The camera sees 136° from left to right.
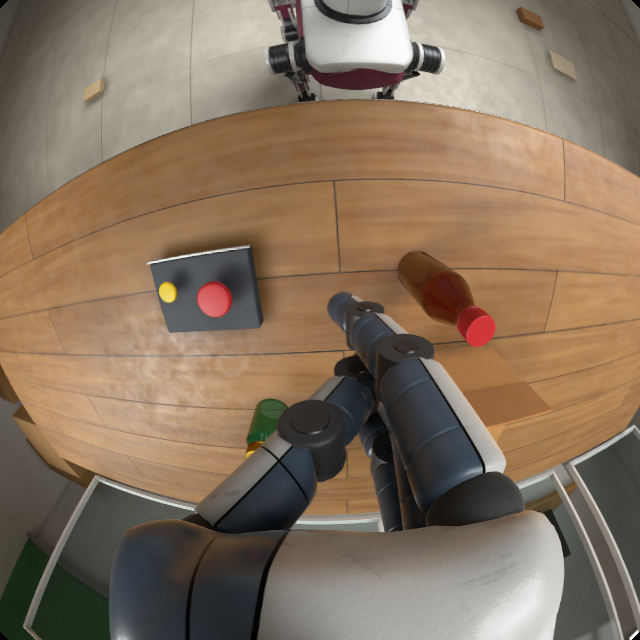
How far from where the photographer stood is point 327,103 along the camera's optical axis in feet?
0.978

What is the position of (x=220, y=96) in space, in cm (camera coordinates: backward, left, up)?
(-85.7, 44.7, 100.3)

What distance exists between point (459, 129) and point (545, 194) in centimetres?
20.3

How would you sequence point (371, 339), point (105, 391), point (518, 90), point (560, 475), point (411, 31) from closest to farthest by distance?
point (371, 339), point (105, 391), point (411, 31), point (518, 90), point (560, 475)

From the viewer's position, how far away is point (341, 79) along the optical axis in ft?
1.618

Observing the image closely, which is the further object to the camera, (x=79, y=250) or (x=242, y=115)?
(x=79, y=250)

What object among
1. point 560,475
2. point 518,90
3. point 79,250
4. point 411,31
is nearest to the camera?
point 79,250

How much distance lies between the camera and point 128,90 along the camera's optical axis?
0.780m

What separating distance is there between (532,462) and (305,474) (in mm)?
1087

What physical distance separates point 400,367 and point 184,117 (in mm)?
1420

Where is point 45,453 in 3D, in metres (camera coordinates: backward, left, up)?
(-0.939, 1.803, -0.877)

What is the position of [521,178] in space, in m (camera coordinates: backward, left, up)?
(-0.320, -0.339, 0.238)

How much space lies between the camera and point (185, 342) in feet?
1.550

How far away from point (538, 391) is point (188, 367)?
830 millimetres

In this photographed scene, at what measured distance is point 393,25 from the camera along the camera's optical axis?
1.162ft

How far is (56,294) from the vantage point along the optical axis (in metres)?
0.435

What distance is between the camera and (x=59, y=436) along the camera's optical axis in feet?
2.412

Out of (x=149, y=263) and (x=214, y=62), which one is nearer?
(x=149, y=263)

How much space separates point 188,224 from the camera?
1.240 feet

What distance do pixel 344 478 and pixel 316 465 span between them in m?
0.693

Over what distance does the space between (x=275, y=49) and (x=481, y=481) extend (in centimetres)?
83.8

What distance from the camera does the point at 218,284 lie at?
0.360m

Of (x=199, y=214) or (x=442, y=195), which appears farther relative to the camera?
(x=199, y=214)
